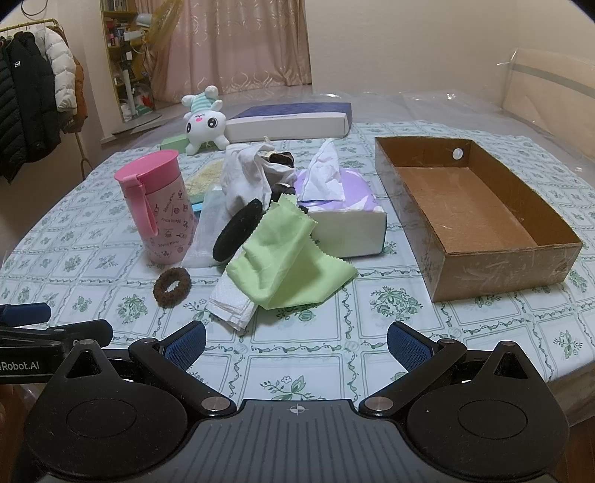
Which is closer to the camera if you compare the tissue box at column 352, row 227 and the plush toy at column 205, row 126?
the tissue box
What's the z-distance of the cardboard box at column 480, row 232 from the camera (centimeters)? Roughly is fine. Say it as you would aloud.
thirty-three centimetres
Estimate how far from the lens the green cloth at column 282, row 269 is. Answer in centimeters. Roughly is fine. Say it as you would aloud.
twenty-five centimetres
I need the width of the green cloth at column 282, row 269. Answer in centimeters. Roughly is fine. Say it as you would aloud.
eight centimetres
